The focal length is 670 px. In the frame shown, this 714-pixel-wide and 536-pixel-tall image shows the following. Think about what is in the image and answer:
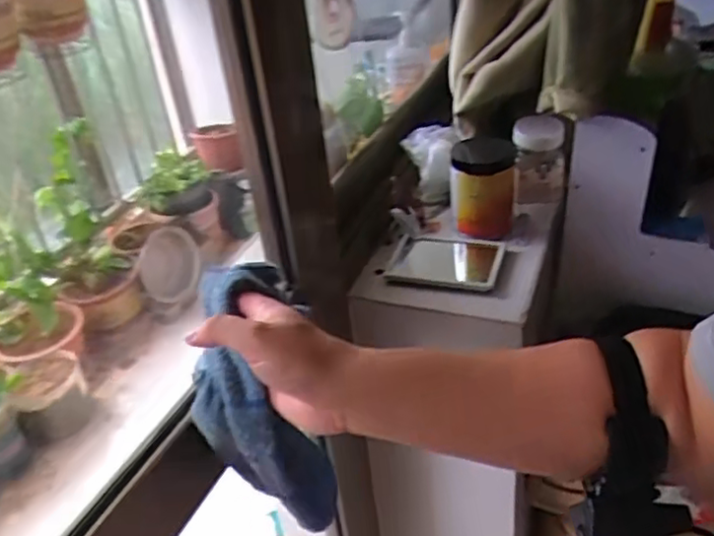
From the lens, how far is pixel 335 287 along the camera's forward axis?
0.852 m

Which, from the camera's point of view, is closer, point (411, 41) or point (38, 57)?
point (411, 41)

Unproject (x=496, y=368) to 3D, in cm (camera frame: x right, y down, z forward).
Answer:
(9.2, 6.6, 44.1)

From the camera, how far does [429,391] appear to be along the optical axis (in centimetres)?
43.7

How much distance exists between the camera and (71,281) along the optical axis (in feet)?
6.869

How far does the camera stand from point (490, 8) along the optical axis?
86.0 centimetres

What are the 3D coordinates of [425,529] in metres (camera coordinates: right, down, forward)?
(0.113, 0.430, 1.094)

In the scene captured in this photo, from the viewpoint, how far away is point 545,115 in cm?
86.0

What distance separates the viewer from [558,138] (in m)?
0.889

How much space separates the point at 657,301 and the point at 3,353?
5.879 feet

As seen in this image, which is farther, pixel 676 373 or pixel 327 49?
pixel 327 49

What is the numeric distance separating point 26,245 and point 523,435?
207.8cm

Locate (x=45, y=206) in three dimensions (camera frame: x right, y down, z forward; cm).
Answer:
(-100.0, -19.8, 214.1)

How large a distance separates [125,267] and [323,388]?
191.6cm

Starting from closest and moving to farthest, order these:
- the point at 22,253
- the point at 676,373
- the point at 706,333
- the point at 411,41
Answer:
the point at 706,333, the point at 676,373, the point at 411,41, the point at 22,253

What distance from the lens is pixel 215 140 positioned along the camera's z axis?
8.515 feet

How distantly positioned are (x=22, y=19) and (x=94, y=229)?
0.793 m

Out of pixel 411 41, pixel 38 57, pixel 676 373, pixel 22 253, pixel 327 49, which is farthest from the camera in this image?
pixel 22 253

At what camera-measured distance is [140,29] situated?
230.5 centimetres

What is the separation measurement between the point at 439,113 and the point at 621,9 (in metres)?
0.448

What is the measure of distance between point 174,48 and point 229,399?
2.397m

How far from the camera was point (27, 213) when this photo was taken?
2499mm

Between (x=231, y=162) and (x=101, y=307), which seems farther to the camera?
(x=231, y=162)
